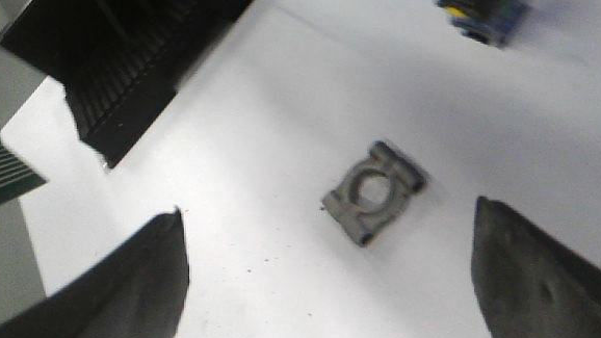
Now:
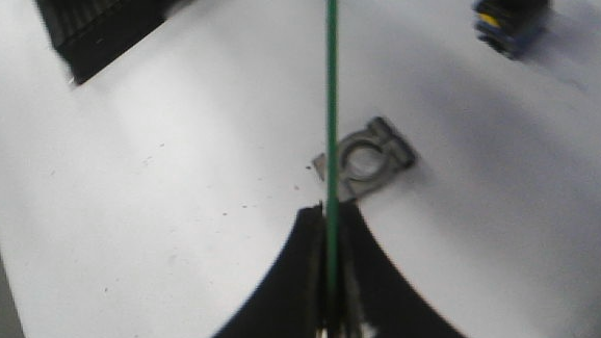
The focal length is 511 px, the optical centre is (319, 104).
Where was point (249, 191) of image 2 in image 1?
[268, 245]
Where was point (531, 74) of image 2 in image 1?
[524, 59]
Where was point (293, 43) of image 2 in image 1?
[290, 86]
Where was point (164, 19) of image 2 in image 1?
[176, 92]
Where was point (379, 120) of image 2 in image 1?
[379, 144]
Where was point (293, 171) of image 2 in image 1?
[308, 214]
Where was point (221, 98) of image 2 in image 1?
[233, 156]
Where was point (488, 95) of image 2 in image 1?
[483, 92]
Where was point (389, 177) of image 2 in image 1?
[400, 204]
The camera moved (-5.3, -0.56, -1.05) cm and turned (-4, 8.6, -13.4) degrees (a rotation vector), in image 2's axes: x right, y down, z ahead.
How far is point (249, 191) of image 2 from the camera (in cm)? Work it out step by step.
Match in image 1: (268, 245)
Lens distortion: small
With the camera's turn undone = (268, 245) rotated by (4, -8.6, 13.4) degrees = (163, 186)
Shift in x = 163 - 249 = -86 px
Pixels from centre = 163 - 319 = -156 px
Depth = (focal length · move right - pixels from centre · move ahead) / shift = (511 · (-5.3) - (-156) · (-1.05)) / (-86) = (-2708.3 - 163.8) / (-86) = -2872.1 / (-86) = 33.4 cm
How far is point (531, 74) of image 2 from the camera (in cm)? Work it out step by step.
Match in image 1: (524, 59)
Lens distortion: small
With the camera's turn undone = (524, 59) rotated by (4, -8.6, 13.4) degrees = (449, 64)
Shift in x = 449 - 531 = -82 px
Pixels from centre = 449 - 319 = 130 px
Depth = (focal length · move right - pixels from centre · move ahead) / shift = (511 · (-5.3) - 130 · (-1.05)) / (-82) = (-2708.3 - (-136.5)) / (-82) = -2571.8 / (-82) = 31.4 cm
